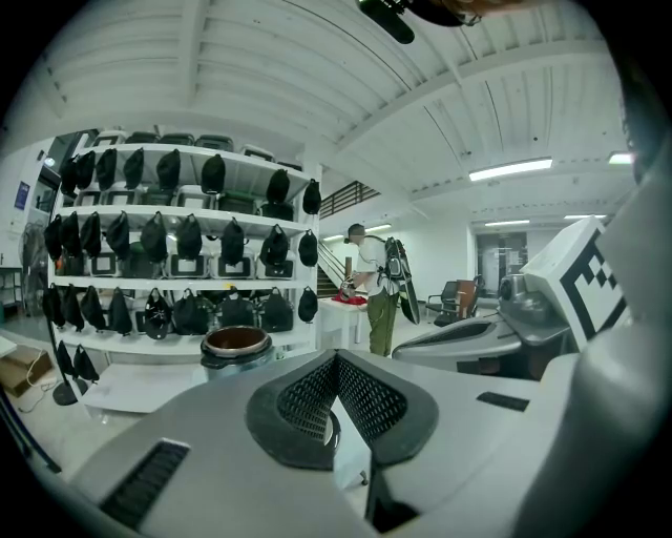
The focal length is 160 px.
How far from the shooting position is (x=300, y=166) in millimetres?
1264

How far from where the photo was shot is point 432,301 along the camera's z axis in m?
3.610

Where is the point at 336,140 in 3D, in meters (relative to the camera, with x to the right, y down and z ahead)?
(0.028, -1.817, 1.834)

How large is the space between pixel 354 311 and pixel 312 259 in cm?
71.3

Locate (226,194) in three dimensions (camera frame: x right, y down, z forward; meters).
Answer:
(-0.766, -0.543, 0.936)

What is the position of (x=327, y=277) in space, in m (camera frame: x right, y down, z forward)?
(-0.238, 0.209, 5.039)

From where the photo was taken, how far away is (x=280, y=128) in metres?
1.433

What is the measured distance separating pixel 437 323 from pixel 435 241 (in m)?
2.598

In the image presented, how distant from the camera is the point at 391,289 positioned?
52.54 inches

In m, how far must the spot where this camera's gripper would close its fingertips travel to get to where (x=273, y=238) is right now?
0.967

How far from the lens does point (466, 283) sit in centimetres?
286.3

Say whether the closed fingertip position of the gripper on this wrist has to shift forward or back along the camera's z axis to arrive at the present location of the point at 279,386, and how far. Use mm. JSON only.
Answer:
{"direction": "back", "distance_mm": 51}

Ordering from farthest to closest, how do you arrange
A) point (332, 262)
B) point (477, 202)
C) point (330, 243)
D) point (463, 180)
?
point (330, 243)
point (332, 262)
point (477, 202)
point (463, 180)

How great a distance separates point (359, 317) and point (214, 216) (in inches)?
82.11

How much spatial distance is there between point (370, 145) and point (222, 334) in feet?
8.572

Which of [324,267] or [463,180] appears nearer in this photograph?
[463,180]

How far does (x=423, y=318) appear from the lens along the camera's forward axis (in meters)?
3.399

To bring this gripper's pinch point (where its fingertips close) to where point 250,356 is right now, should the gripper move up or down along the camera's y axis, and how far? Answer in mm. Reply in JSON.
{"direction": "down", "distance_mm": 203}

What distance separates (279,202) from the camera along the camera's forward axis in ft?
3.427

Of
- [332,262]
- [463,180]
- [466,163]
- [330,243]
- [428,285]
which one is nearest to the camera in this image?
[466,163]

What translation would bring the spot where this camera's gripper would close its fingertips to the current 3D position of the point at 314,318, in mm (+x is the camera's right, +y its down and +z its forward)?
(-159, 306, 1058)

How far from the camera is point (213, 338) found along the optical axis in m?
0.469

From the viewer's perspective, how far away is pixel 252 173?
3.439 feet

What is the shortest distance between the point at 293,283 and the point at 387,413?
3.573 ft

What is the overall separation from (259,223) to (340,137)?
5.928 feet

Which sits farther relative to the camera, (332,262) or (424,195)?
(332,262)

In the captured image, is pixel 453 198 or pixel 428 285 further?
pixel 428 285
